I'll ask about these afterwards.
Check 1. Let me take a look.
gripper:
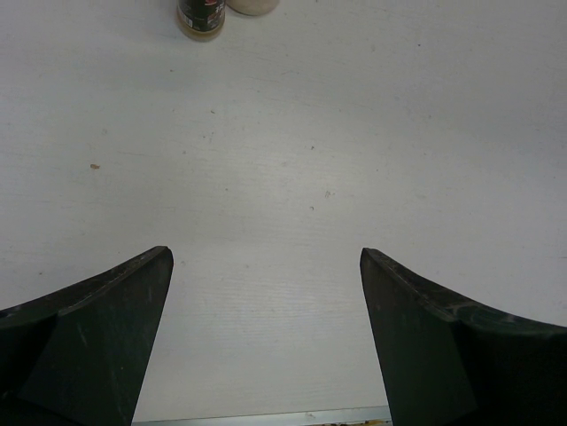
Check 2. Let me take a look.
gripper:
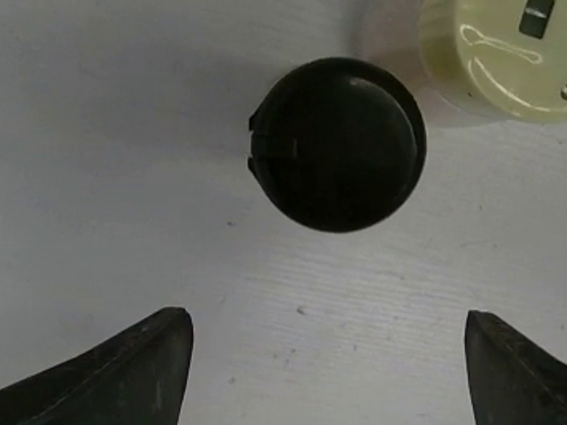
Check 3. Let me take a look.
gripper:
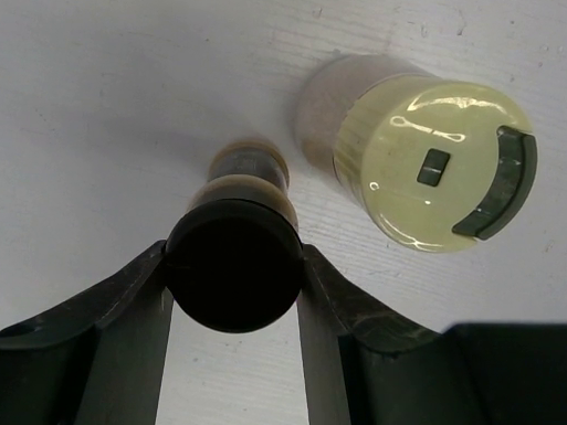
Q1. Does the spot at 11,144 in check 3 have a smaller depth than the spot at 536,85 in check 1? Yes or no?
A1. yes

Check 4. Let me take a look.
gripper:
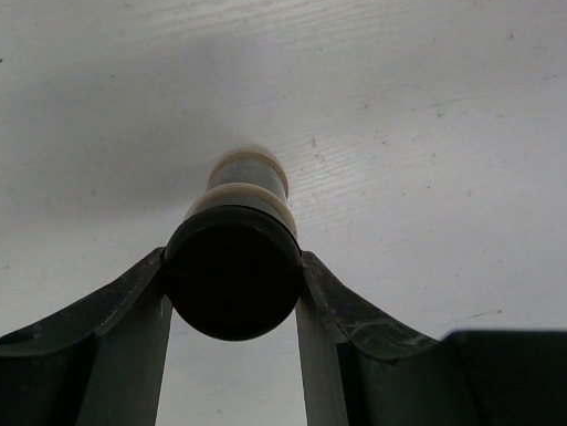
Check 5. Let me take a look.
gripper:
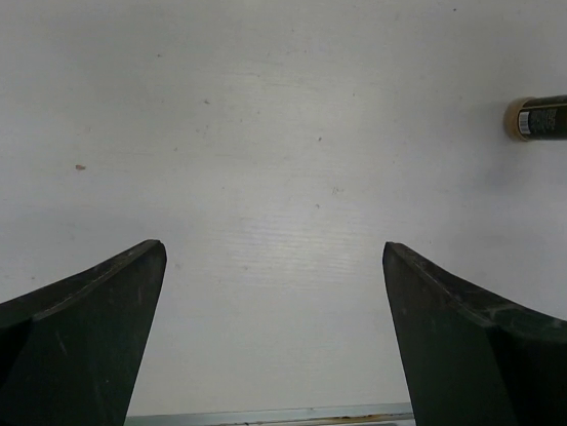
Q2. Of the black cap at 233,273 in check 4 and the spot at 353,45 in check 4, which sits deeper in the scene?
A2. spot at 353,45 in check 4

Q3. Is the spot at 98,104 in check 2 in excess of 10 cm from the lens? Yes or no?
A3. yes

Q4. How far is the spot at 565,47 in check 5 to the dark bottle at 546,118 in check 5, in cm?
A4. 10

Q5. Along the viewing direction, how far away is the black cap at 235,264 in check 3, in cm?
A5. 12

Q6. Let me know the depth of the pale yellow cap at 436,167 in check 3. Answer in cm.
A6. 12

